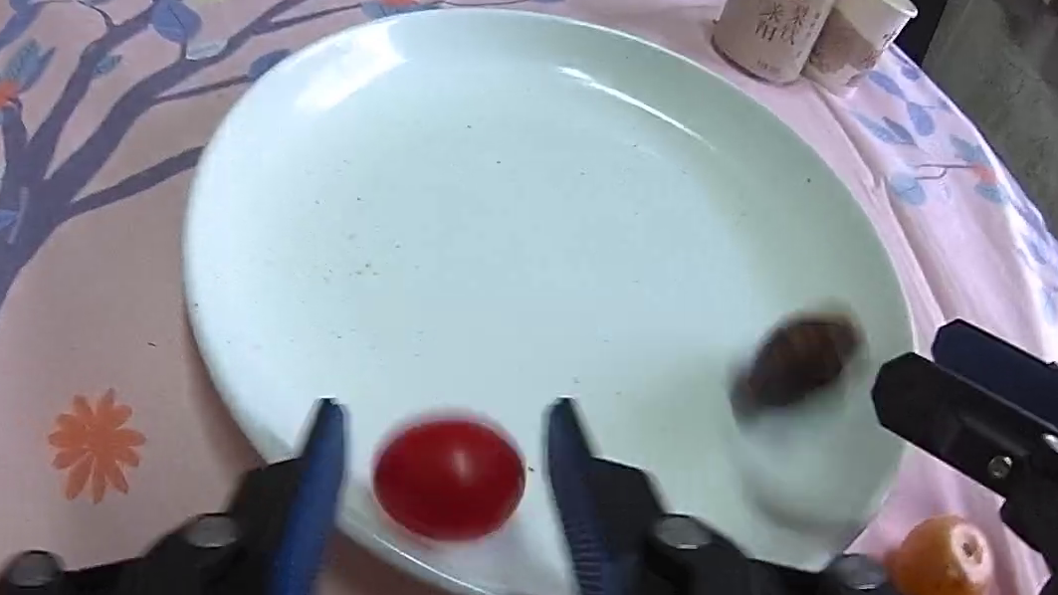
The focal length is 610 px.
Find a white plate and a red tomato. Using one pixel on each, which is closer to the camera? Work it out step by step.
White plate: pixel (494, 215), depth ≈ 21.9 cm
Red tomato: pixel (450, 480), depth ≈ 10.8 cm
Comparison: 10.8 < 21.9
Closer: red tomato
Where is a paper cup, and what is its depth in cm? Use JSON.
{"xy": [870, 12], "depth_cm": 29.3}
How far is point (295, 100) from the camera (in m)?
0.211
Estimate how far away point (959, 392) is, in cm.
9.6
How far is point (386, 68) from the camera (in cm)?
24.1
